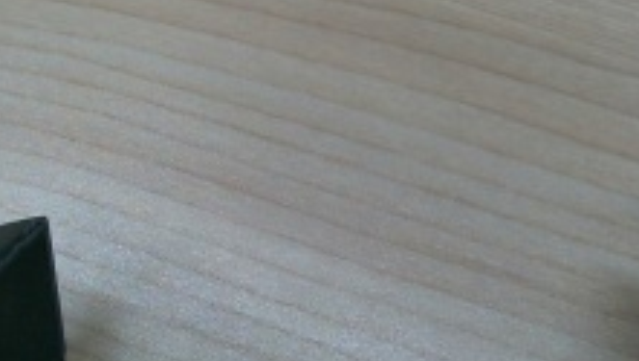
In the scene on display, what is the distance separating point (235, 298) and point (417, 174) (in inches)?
1.51

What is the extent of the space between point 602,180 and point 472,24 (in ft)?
0.132

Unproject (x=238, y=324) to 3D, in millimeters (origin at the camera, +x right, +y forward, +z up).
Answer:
(-13, 98, -23)

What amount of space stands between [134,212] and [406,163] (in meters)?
0.048

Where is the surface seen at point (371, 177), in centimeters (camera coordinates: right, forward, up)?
(0.9, 11.1, 0.0)

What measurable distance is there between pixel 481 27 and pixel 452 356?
6.7cm

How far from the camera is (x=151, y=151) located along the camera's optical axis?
0.113 metres

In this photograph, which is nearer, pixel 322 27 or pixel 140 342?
pixel 140 342

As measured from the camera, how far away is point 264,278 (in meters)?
0.102

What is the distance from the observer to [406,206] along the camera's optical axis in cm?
10.8

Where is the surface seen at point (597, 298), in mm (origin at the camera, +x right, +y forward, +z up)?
(45, 101, -19)

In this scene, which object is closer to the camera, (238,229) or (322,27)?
(238,229)

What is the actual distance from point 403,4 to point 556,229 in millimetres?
55

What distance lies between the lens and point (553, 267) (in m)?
0.104

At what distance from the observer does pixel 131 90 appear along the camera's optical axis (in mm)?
119

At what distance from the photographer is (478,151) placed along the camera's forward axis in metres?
0.114

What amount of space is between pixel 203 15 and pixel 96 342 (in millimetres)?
67

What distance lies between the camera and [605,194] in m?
0.110

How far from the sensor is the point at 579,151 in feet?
0.374

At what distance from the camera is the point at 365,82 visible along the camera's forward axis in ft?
0.395
